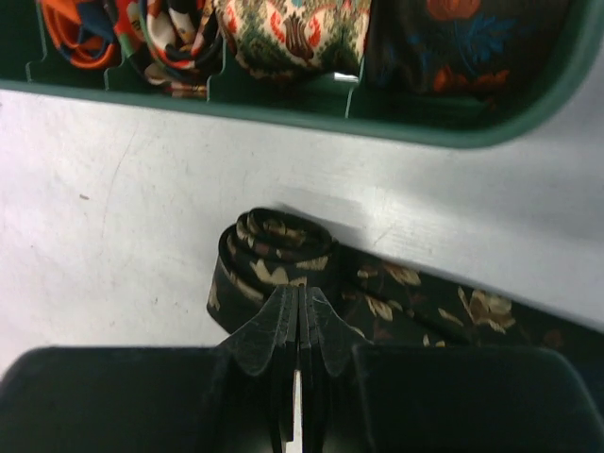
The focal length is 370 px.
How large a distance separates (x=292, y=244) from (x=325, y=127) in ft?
0.30

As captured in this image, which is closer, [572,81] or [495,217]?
[572,81]

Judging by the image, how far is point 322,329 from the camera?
0.09 meters

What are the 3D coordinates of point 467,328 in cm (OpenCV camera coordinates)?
(9.4, 5.8, 20.7)

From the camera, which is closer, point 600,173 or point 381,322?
point 600,173

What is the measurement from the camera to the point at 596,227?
17.0 cm

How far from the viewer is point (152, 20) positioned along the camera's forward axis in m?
0.16

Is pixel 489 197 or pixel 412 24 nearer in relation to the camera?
pixel 412 24

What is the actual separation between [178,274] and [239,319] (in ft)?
0.33

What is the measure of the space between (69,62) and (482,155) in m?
0.22

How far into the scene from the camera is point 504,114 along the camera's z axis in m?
0.12

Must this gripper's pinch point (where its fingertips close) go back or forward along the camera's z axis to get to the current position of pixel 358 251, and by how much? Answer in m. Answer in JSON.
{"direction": "forward", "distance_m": 0.078}

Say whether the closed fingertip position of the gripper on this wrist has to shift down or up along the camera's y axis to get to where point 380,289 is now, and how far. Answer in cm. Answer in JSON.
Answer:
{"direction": "down", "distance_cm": 2.0}

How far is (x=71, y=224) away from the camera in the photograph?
352mm

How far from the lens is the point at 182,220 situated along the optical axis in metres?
0.28

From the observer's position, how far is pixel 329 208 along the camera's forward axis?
227 mm

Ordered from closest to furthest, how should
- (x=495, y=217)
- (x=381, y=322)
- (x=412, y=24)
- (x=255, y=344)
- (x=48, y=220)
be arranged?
(x=255, y=344) → (x=412, y=24) → (x=495, y=217) → (x=381, y=322) → (x=48, y=220)

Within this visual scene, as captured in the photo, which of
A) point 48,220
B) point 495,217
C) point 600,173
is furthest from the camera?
point 48,220

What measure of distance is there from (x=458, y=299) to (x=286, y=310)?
0.14 metres

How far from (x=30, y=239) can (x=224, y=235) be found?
0.29 meters

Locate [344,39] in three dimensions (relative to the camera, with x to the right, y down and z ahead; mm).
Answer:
(15, -64, 127)

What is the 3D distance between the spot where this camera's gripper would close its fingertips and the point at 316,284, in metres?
0.05

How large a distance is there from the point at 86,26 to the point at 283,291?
153mm

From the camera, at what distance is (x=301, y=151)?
0.22 metres

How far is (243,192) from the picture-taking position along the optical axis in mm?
252

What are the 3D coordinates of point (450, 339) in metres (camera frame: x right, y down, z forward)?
(0.086, 0.065, 0.212)

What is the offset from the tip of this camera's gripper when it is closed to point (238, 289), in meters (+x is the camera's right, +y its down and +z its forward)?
(-0.033, 0.018, 0.066)
